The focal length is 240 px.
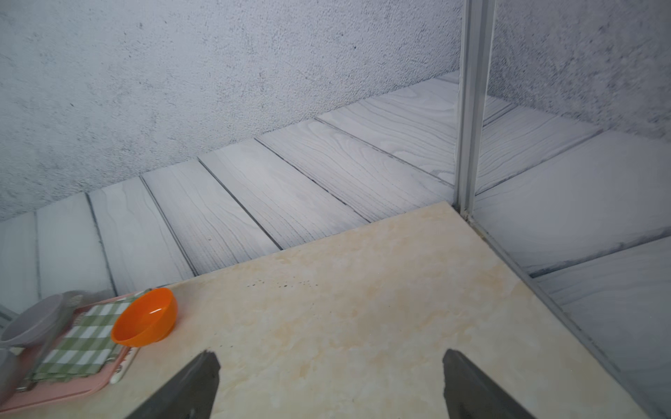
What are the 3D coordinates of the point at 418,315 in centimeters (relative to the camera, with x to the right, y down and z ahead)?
(13.5, 13.3, 36.0)

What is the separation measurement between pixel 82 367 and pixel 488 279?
2.368ft

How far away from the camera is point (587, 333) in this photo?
29.1 cm

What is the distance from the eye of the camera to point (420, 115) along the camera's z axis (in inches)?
26.39

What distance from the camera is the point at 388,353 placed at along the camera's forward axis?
1.092ft

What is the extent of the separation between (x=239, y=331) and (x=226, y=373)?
0.064 meters

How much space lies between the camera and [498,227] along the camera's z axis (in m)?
0.436

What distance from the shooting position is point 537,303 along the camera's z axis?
12.87 inches

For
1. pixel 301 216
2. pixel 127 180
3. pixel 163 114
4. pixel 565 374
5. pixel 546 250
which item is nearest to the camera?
pixel 565 374

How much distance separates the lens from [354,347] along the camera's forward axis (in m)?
0.350

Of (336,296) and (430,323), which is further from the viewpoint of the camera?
(336,296)

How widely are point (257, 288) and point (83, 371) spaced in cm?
32.8

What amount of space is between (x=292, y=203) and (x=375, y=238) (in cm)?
21.1

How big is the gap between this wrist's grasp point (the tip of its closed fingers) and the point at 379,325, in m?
0.296

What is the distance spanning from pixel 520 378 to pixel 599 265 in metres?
0.213

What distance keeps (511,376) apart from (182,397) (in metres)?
0.354

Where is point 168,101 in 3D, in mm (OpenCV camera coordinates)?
(-462, -321, 668)

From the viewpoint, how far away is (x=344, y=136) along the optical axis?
67.9cm

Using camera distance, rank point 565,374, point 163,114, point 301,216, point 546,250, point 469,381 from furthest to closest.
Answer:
point 163,114 → point 301,216 → point 546,250 → point 565,374 → point 469,381

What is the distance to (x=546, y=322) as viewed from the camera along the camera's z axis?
0.308 meters

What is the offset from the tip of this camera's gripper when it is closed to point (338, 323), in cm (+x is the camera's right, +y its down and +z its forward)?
(1.1, 10.3, 28.8)

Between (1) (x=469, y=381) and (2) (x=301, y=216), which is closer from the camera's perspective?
(1) (x=469, y=381)

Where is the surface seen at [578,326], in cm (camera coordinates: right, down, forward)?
(31.5, 12.2, 29.8)

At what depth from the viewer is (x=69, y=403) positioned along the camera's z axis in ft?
1.328

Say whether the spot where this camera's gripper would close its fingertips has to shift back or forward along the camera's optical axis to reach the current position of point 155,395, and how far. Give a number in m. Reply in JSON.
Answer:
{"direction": "back", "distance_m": 0.025}

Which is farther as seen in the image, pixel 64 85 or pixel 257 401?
pixel 64 85

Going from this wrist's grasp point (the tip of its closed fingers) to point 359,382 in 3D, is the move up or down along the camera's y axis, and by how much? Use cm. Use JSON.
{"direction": "down", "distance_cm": 14.9}
